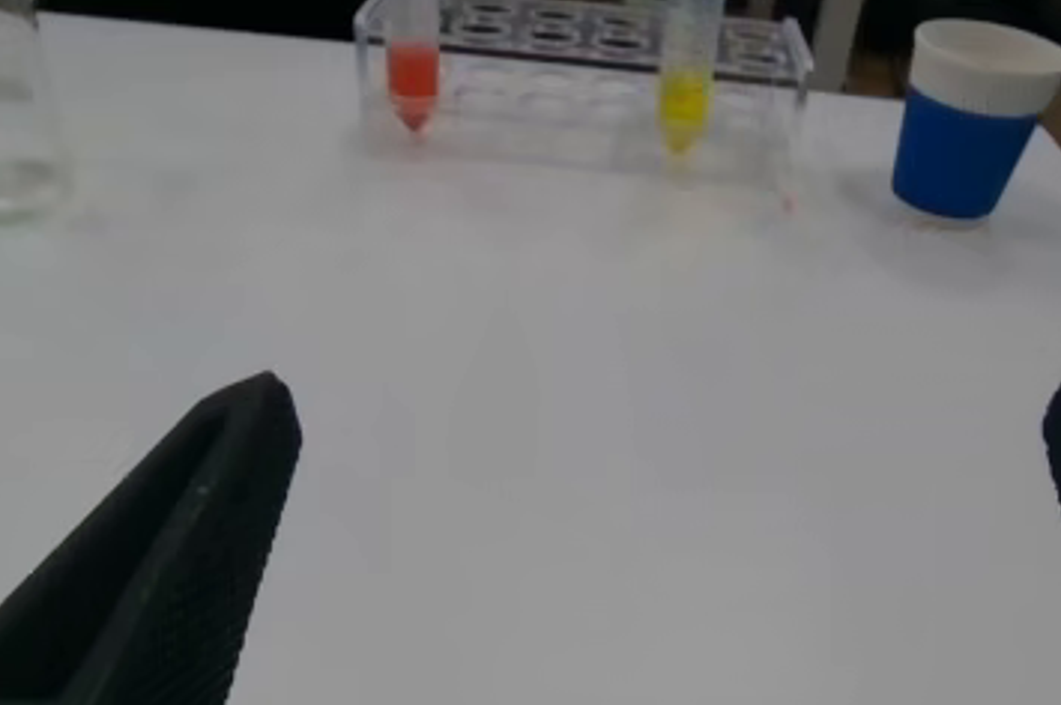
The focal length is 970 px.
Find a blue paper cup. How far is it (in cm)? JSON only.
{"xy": [987, 70], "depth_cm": 46.5}
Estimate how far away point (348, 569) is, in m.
0.312
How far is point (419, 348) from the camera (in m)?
0.407
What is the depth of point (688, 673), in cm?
29.3
